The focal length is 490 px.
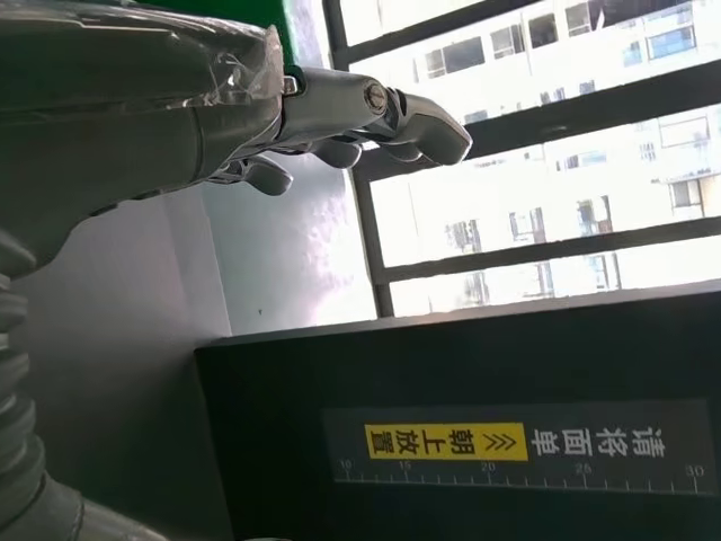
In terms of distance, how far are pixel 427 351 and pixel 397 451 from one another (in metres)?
0.067

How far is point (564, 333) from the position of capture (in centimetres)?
25.5

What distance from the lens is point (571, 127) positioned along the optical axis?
84.39 inches

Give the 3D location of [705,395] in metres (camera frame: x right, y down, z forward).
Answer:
(0.164, 0.059, 0.234)

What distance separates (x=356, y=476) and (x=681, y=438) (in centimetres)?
18.0

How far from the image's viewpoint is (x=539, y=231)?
2295 millimetres

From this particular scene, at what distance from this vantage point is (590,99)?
6.884 ft

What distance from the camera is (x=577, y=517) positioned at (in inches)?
10.22

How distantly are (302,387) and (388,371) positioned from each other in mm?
62

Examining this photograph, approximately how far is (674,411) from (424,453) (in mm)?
132

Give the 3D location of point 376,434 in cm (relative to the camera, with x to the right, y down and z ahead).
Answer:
(1.0, 10.1, 30.0)

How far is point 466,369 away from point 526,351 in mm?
34

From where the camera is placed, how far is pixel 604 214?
2.190m

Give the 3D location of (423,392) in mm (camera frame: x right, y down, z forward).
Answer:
(36, 72, 286)

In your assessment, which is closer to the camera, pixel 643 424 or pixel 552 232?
pixel 643 424

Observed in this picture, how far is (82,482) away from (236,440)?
11.1 centimetres

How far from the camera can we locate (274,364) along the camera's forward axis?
0.324m

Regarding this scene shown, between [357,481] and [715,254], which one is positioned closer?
[357,481]

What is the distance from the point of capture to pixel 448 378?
0.917 feet

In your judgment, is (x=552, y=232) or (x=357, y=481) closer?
(x=357, y=481)

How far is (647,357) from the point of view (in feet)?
0.793
